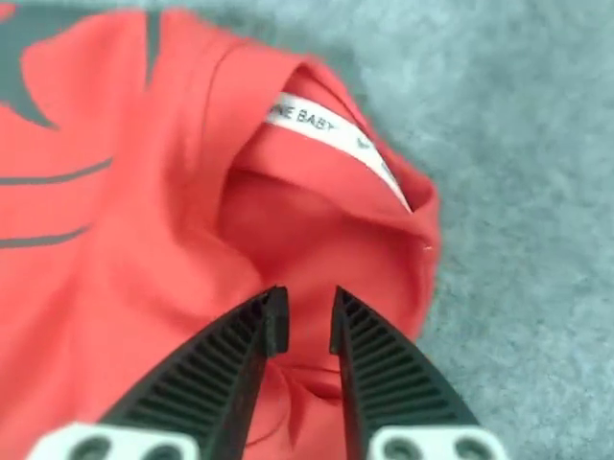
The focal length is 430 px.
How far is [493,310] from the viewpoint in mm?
166

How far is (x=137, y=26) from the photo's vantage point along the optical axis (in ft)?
0.43

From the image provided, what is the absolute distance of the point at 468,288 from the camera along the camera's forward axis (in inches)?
6.42

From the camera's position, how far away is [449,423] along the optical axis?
8.0cm

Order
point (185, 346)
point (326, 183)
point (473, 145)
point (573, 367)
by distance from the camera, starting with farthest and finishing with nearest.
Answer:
point (573, 367) > point (473, 145) > point (326, 183) > point (185, 346)

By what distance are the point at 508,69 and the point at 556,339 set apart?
0.10m

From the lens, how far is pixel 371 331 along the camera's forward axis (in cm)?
10.8

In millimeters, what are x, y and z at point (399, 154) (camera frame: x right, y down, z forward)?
(29, -26, 151)

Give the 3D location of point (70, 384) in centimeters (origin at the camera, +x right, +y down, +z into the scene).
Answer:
(-7.9, 5.0, 14.0)

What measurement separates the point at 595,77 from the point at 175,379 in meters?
0.17

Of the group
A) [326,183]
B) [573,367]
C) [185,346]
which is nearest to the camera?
[185,346]

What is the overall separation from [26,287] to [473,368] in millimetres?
159

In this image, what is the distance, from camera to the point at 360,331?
0.11m

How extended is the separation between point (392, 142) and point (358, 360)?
0.268ft

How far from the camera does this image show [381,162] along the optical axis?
13.4 cm

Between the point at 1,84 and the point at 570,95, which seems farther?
the point at 570,95

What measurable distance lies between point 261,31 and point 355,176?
0.186 feet

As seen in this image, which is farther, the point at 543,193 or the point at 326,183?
the point at 543,193

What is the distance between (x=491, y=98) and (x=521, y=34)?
2.3cm

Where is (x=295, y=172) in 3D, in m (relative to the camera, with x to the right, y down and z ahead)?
(-0.006, -0.018, 0.132)

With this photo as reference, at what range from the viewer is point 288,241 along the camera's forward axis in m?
0.14

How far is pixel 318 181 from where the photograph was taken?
0.433ft

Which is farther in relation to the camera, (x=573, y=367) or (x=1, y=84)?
(x=573, y=367)
